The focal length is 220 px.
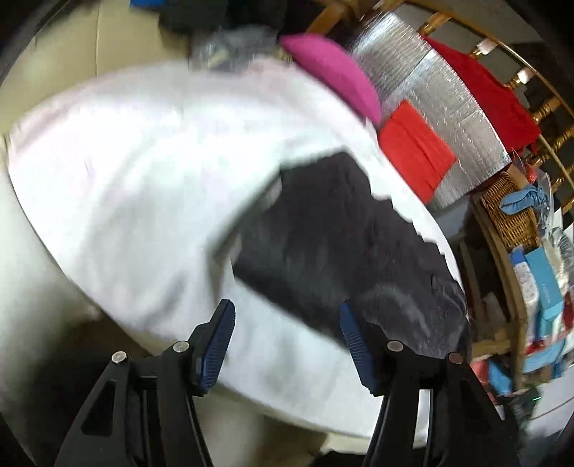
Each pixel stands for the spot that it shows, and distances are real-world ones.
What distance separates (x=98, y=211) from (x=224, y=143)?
7.15 inches

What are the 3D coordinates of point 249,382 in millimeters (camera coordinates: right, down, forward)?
(-34, 127, 177)

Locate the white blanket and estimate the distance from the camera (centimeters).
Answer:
(144, 180), 18.5 centimeters

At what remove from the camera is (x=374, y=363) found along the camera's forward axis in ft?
0.22

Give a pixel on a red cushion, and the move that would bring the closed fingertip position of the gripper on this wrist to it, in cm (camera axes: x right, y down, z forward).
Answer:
[413, 151], offset (55.9, -45.3, 65.6)

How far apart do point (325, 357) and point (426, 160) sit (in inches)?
38.35

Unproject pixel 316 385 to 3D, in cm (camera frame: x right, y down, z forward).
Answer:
(3.4, 15.2, 20.6)

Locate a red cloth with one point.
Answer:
(488, 97)

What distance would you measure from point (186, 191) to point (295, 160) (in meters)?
0.20

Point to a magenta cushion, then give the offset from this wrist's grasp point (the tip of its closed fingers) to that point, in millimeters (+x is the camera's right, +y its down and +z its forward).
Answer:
[334, 75], offset (141, -533, 360)

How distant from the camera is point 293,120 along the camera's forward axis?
0.43 meters

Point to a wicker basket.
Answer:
[509, 219]

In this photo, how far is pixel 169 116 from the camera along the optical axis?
0.24 metres

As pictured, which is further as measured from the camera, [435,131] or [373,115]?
[435,131]

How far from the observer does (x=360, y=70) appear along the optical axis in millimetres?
509

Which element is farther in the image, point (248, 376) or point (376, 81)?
point (376, 81)

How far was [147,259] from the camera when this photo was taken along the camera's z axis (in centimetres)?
16.6

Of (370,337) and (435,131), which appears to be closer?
(370,337)

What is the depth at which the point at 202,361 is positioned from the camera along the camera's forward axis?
0.07 metres

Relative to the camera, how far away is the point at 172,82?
0.28m

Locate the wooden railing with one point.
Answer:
(545, 108)

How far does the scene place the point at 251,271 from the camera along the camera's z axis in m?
0.19

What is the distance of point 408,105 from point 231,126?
0.94 m
